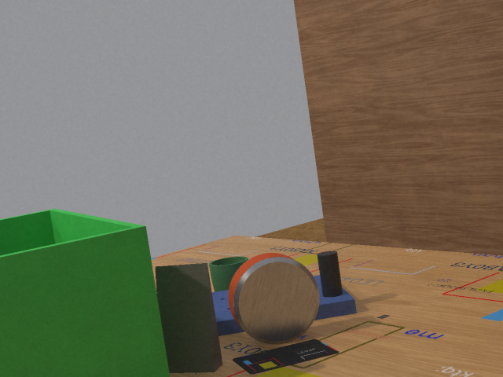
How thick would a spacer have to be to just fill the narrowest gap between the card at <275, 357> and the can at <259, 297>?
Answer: approx. 0.3 in
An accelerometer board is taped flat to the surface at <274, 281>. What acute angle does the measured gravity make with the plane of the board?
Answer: approx. 0 degrees
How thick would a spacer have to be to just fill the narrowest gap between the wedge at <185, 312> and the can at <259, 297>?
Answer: approx. 1.4 in
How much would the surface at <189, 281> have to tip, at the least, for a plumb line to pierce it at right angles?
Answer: approx. 78 degrees
